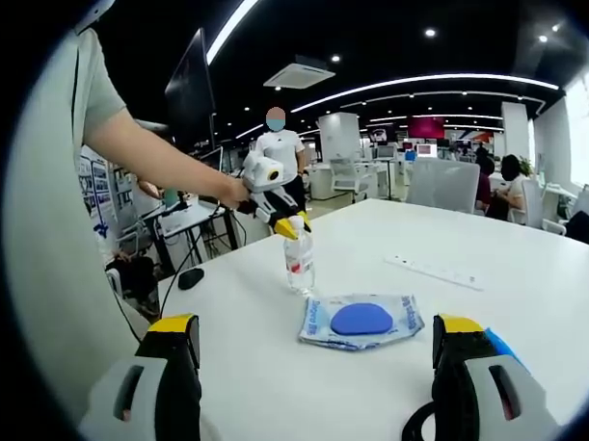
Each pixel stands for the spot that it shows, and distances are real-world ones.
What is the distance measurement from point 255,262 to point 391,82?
13.704 ft

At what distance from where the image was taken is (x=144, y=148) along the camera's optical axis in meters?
0.296

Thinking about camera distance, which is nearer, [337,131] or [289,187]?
[289,187]

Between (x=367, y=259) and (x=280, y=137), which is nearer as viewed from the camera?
(x=367, y=259)

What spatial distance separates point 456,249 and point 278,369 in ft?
1.971

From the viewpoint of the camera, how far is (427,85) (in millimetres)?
3009

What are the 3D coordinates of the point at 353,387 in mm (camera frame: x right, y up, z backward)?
(80, -241, -212)

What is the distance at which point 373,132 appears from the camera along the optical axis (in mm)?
3331

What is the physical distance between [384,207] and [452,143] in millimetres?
5094

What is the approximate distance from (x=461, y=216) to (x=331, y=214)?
665mm

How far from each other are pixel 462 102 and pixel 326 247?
5.774 metres

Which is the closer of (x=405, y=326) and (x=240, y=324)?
(x=405, y=326)

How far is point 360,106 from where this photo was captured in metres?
4.899

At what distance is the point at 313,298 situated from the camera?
1.403 ft

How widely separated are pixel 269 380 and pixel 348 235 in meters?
0.579

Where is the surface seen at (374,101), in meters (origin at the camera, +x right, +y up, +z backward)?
(2.128, 3.316, -4.631)

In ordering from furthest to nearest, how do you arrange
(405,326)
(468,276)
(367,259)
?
1. (367,259)
2. (468,276)
3. (405,326)

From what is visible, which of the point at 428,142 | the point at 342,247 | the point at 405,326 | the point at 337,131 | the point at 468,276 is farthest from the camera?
the point at 337,131

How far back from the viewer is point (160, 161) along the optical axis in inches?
12.69

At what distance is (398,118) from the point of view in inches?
183.50

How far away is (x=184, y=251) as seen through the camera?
1871mm

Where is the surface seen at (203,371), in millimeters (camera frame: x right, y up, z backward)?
(-166, -261, -261)

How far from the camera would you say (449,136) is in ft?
13.509
